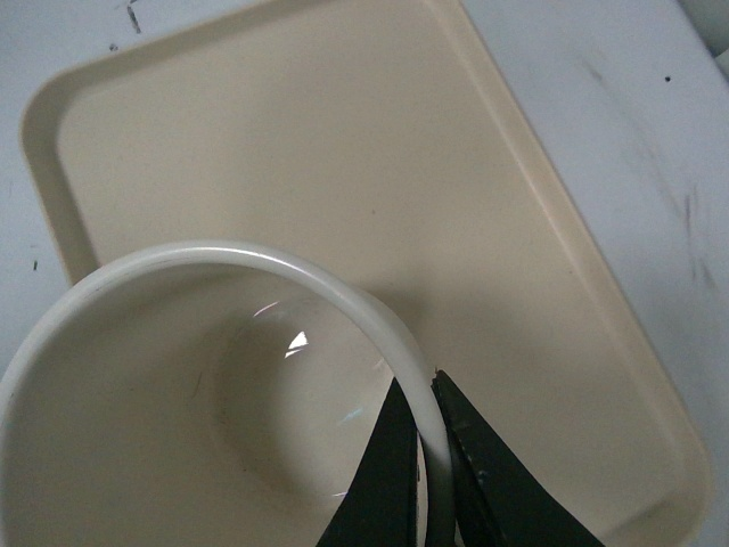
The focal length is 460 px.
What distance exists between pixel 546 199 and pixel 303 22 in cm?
16.0

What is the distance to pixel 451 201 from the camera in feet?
0.755

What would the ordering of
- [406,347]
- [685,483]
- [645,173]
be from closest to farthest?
[406,347]
[685,483]
[645,173]

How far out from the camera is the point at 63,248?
0.196 meters

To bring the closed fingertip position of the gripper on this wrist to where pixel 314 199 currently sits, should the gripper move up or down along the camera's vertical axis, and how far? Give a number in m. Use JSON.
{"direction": "up", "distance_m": 0.062}

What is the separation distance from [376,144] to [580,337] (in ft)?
0.461

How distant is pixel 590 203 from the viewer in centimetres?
23.8

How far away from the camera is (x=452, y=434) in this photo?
77mm

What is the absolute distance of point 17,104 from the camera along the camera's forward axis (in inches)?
8.42

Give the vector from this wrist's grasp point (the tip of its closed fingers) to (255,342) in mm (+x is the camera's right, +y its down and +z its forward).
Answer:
(-47, 0, 62)

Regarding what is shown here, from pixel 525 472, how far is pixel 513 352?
0.156 meters

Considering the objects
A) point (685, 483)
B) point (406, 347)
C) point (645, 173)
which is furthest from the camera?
point (645, 173)

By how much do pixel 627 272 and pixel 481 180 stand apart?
88mm

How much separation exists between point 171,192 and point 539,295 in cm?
18.7

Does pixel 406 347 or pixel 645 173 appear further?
pixel 645 173

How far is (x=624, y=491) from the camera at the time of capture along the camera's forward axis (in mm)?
209

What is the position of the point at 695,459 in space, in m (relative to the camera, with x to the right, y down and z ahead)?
(0.151, 0.083, 0.206)

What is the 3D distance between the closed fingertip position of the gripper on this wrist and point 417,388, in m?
0.019

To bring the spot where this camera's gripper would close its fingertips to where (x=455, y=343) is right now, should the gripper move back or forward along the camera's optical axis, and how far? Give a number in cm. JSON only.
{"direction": "forward", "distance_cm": 11.5}

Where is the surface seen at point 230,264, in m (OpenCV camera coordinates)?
(-0.026, -0.003, 0.089)

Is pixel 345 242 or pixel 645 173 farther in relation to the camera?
pixel 645 173

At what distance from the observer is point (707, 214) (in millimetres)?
241

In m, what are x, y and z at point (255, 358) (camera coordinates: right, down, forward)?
(-0.039, 0.028, 0.162)

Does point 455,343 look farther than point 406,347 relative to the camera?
Yes

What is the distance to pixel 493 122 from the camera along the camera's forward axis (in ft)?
0.788

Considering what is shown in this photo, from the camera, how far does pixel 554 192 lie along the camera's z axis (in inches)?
9.04

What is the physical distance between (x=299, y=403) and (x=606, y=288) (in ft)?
0.520
